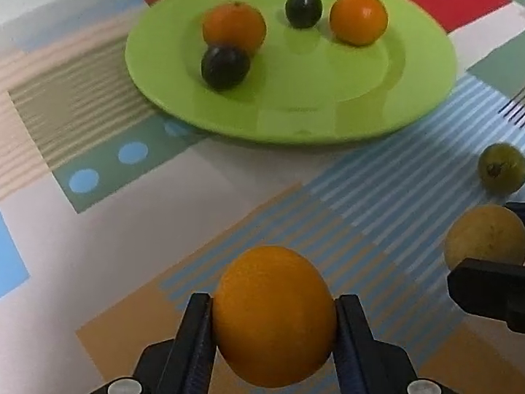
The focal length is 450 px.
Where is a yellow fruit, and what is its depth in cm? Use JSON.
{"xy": [487, 233], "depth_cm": 13.2}
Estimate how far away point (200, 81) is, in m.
0.260
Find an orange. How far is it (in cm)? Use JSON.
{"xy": [272, 302], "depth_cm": 10.4}
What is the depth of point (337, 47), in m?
0.299
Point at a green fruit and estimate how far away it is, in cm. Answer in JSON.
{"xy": [503, 170], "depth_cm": 20.5}
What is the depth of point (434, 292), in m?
0.183
